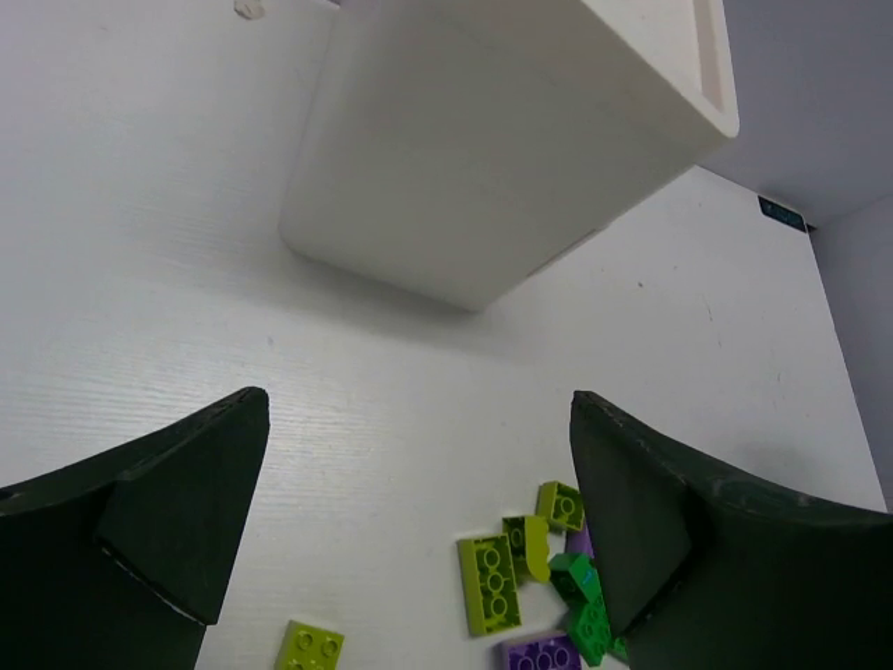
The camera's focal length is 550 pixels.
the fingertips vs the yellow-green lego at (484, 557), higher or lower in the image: higher
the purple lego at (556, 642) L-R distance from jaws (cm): 9.3 to the right
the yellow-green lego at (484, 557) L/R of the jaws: right
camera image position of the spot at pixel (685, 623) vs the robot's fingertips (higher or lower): lower
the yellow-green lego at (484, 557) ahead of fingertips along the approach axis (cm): 4.6
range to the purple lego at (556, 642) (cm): 39.9
